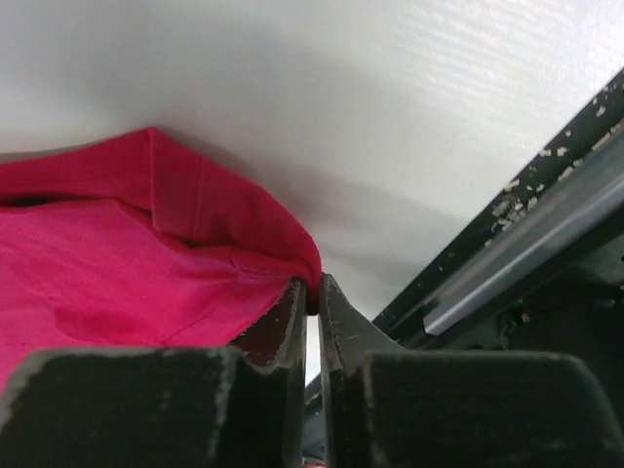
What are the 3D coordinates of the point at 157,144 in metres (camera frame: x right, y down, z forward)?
(-0.062, -0.036, 0.149)

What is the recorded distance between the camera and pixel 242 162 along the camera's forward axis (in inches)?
6.20

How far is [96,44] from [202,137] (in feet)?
0.15

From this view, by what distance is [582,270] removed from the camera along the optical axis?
17.1 cm

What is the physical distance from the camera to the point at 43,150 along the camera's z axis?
0.17 meters

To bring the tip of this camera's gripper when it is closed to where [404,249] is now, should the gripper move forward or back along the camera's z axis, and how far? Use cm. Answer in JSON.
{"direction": "forward", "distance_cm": 3.9}

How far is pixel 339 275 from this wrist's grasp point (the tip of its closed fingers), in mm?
64

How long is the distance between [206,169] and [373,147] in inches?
2.66

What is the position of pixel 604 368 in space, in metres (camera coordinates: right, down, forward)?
(0.115, 0.052, 0.150)

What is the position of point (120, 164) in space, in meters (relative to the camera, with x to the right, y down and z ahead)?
(-0.083, -0.031, 0.160)

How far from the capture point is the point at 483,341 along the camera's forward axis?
0.23m

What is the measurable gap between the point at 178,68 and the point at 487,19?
0.10 m

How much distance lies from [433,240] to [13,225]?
0.663ft

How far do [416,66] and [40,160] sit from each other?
0.16 meters

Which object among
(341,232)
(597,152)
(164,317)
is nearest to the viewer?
(597,152)

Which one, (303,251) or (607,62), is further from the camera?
(303,251)

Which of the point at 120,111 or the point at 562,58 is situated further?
the point at 120,111

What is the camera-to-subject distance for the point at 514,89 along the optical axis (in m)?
0.12

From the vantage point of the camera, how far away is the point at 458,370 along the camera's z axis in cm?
3.3

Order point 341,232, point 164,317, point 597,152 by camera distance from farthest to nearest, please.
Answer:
point 164,317 → point 341,232 → point 597,152

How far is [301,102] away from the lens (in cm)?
13.4

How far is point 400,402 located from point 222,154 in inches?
5.52

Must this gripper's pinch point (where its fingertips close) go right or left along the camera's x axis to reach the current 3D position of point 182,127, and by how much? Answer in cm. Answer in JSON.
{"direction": "left", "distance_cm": 5.1}

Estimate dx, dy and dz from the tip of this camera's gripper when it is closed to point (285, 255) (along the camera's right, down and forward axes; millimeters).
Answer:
(-12, -9, 14)

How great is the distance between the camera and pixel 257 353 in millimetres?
73

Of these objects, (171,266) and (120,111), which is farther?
(171,266)

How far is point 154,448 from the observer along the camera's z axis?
0.097 ft
